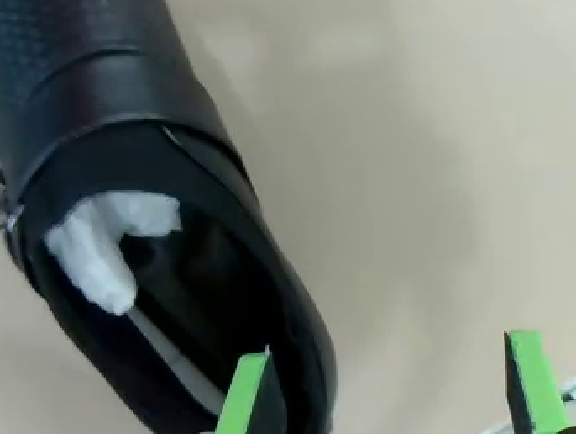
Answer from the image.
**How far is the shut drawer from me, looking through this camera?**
No shut drawer in view, so I can't say.

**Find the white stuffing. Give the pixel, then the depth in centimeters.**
column 103, row 251, 17.8 centimetres

